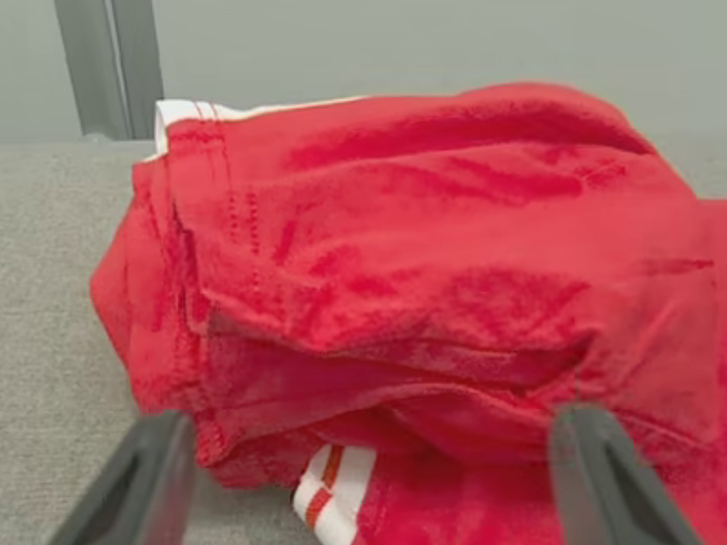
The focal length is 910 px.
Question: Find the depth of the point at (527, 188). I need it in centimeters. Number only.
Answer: 24.6

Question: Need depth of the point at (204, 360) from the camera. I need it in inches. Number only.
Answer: 8.1

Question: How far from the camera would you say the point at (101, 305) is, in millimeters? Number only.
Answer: 232

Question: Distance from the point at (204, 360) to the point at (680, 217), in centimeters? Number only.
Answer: 12.0

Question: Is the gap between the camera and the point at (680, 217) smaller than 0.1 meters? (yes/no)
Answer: No.

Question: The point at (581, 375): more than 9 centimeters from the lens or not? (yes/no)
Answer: Yes.

